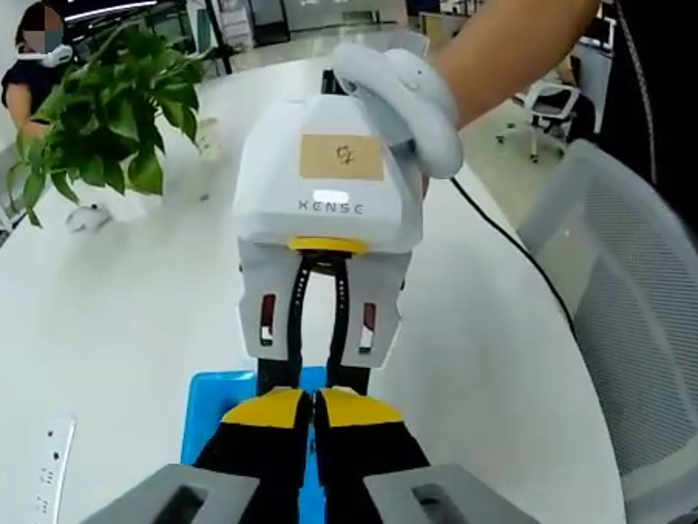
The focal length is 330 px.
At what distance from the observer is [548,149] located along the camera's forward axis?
6.527 feet

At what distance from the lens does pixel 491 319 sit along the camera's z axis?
331 millimetres

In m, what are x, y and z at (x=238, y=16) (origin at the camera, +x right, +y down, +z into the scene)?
(-1.844, -4.388, 4.357)

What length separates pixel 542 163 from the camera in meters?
1.868

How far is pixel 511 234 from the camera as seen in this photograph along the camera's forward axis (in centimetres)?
41.6

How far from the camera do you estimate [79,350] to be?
31.6 centimetres

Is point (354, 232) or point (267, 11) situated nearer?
point (354, 232)

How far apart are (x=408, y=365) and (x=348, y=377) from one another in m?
0.158

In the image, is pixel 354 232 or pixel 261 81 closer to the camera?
pixel 354 232

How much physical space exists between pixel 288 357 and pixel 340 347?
27mm

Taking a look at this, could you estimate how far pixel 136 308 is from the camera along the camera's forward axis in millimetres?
368

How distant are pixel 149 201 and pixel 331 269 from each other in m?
0.537

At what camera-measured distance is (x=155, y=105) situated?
40.4cm

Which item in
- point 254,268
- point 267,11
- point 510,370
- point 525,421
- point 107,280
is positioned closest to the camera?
point 254,268

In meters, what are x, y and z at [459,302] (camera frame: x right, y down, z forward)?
(0.124, 0.046, 0.350)

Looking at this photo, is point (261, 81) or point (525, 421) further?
point (261, 81)

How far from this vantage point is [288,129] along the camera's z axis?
102 mm

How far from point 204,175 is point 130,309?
33.7cm

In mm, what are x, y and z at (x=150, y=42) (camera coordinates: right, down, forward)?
(-312, -356, 366)

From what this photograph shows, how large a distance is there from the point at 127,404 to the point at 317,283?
26.6 centimetres

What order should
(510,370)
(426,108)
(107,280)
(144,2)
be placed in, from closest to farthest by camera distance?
(426,108), (510,370), (107,280), (144,2)

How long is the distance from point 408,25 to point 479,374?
623.9 cm

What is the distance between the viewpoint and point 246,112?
0.856 metres
